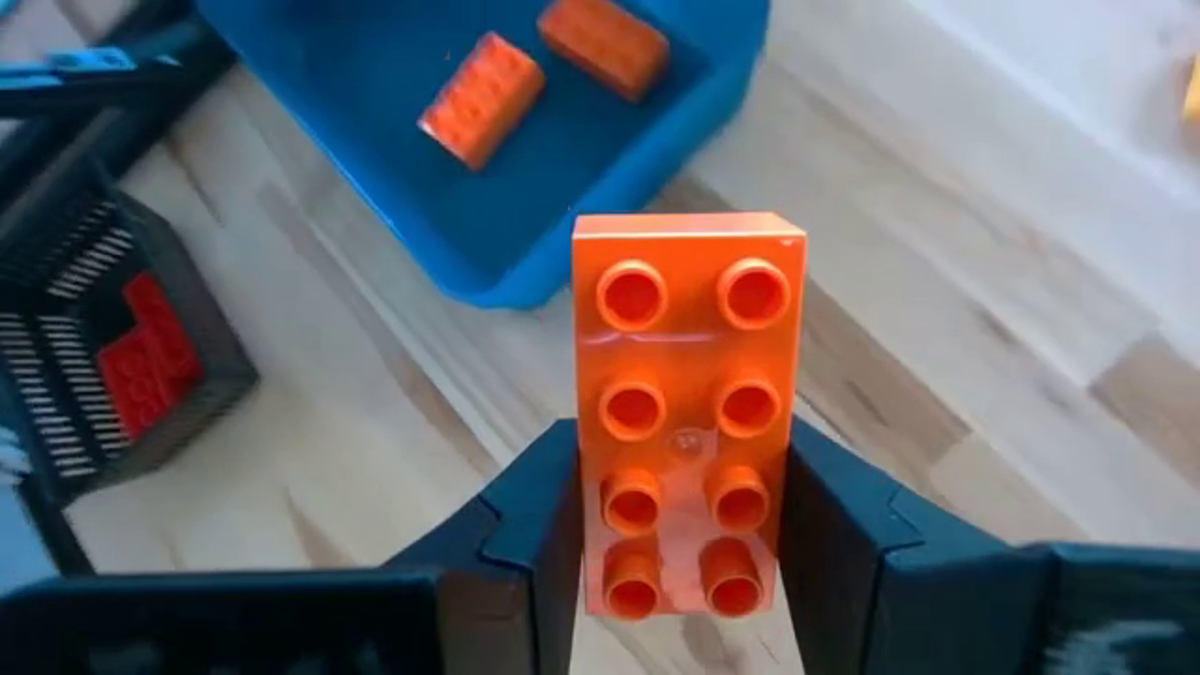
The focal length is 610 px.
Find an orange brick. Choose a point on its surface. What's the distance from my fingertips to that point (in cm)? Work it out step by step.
Where the fingertips would meet: at (672, 443), depth ≈ 10.9 cm
Orange brick: at (477, 111), depth ≈ 31.7 cm
Forward = object depth − fingertip depth = 31.7 − 10.9 = 20.8 cm
Right of the fingertips ≈ -8.2 cm
Down from the fingertips ≈ -13.8 cm
Straight-line distance = √(forward² + right² + down²) = √(20.8² + (-8.2)² + (-13.8)²) = 26.3 cm
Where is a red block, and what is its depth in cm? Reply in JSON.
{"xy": [169, 345], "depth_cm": 33.3}
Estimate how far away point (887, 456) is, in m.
0.274
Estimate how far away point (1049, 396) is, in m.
0.264
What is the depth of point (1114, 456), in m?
0.256
